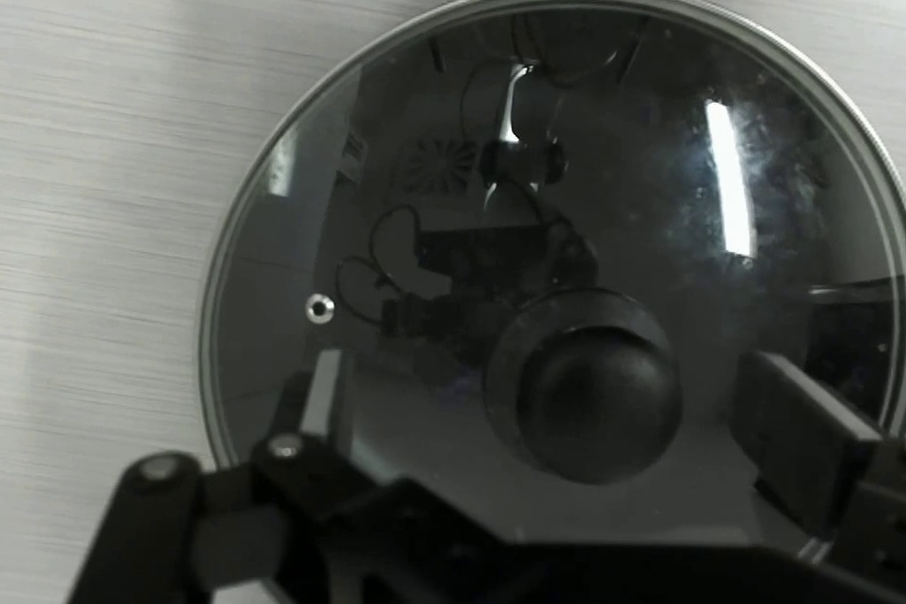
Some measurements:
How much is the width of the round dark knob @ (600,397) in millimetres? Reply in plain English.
The round dark knob @ (600,397) is approximately 43 millimeters in width.
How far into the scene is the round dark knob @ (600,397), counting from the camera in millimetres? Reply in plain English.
Along the camera's viewing axis, the round dark knob @ (600,397) is 185 millimeters out.
